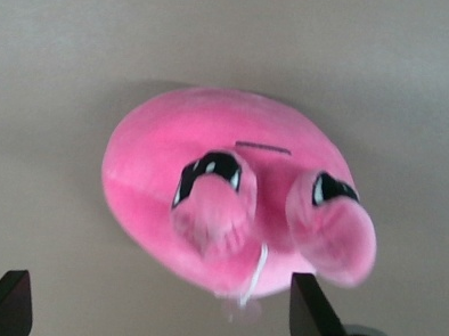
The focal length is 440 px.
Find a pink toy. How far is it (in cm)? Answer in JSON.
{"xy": [226, 183], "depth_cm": 21.8}
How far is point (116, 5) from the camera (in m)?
0.377
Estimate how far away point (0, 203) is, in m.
0.406
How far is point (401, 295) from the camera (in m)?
0.432
